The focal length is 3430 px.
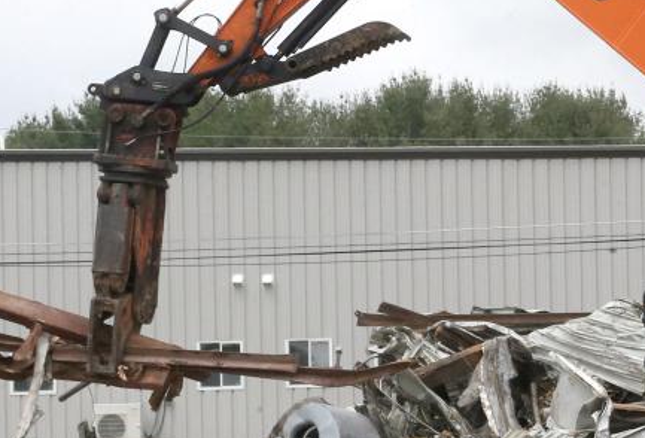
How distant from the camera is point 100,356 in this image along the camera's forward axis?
22557 mm

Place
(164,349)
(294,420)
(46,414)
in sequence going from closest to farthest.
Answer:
(164,349)
(294,420)
(46,414)

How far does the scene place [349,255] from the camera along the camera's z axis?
56595 mm

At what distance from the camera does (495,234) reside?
56802 millimetres

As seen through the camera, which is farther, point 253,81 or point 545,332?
point 545,332

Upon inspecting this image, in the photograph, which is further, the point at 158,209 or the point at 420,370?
the point at 420,370

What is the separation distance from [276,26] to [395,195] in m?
32.7

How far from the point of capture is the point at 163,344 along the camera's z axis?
22976 millimetres

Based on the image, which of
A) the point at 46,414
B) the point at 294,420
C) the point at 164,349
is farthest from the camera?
the point at 46,414

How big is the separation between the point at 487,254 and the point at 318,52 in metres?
33.0

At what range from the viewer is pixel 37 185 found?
56566 millimetres

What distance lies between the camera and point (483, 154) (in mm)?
57068

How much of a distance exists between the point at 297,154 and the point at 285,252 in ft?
5.38

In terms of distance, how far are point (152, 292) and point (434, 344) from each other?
7.35 metres

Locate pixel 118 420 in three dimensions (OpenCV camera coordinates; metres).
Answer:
(-3.05, 3.02, 51.59)

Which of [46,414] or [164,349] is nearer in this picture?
[164,349]

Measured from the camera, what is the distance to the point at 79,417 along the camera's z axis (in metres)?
55.7

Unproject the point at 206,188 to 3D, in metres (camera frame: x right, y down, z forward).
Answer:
(-1.91, -0.50, 56.76)

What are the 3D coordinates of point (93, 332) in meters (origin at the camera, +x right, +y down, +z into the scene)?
(-1.49, 0.74, 22.47)

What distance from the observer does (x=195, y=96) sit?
23.6m

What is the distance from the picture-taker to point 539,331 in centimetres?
2933

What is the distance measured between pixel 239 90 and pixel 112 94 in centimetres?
144

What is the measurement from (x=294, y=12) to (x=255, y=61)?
504 mm
